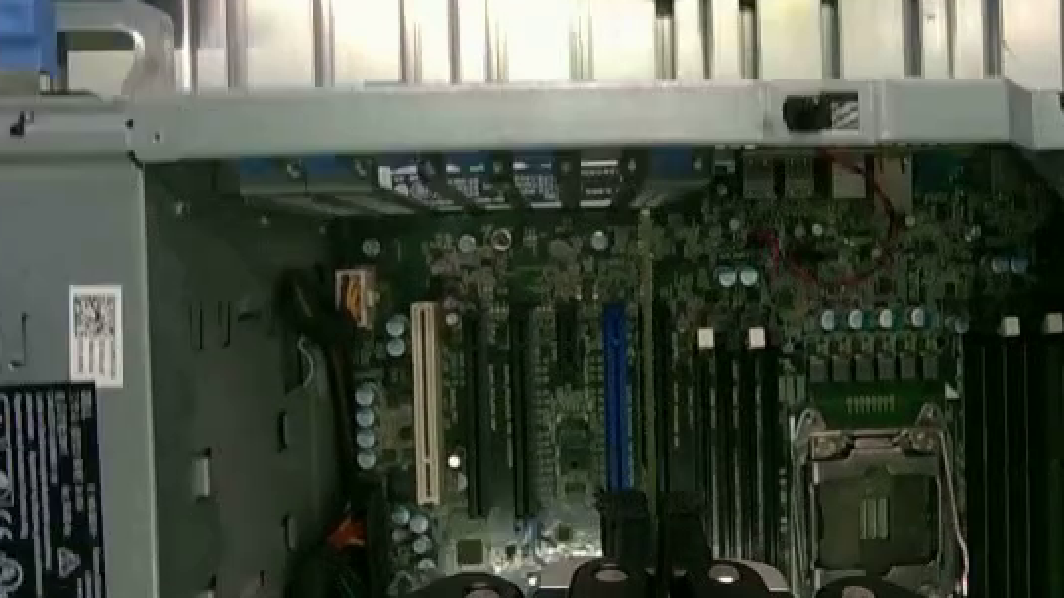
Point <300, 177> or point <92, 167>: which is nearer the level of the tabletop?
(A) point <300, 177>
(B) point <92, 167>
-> (A) point <300, 177>
